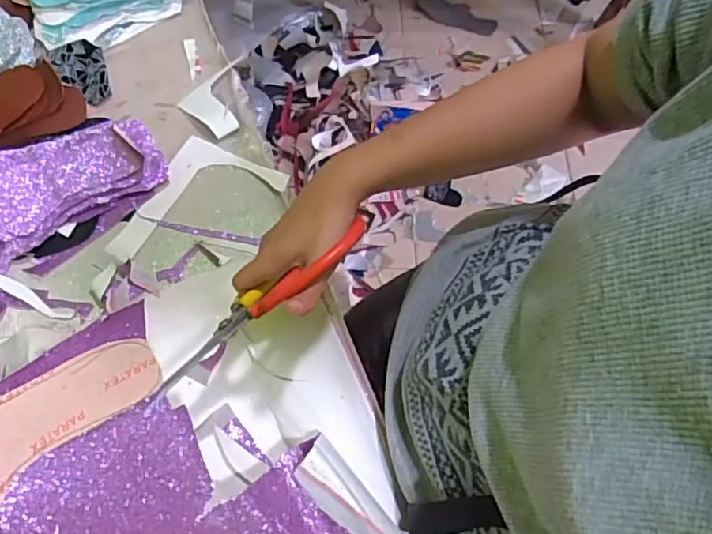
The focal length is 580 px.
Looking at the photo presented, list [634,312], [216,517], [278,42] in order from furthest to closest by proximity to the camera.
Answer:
[278,42] → [216,517] → [634,312]

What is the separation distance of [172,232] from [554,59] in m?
0.369

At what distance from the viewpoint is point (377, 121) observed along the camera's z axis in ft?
5.184

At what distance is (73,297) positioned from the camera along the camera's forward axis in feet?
1.751

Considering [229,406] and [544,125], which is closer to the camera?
[544,125]

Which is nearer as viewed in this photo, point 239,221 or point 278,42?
point 239,221

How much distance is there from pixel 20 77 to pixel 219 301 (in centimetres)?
32.6

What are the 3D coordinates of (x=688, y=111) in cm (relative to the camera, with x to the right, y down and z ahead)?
(14.2, -6.8, 28.4)

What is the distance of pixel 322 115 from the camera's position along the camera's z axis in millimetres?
1551

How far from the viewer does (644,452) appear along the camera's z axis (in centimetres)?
25.1

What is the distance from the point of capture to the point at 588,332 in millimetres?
279

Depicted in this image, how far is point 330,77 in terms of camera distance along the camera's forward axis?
162.1cm

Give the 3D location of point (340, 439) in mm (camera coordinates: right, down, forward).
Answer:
(-15, 147, 502)

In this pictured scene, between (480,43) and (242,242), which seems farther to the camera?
(480,43)

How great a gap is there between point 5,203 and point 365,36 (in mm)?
1384

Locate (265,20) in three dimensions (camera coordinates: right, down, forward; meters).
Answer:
(-0.271, -0.723, 1.686)

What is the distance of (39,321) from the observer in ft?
1.694

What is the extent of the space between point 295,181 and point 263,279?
3.513 feet

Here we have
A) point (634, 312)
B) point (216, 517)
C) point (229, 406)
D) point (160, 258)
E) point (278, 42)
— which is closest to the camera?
point (634, 312)

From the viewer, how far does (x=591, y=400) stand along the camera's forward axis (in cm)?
27.4

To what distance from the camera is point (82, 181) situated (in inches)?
21.84

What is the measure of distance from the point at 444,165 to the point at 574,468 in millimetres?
242

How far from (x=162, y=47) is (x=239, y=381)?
0.420m
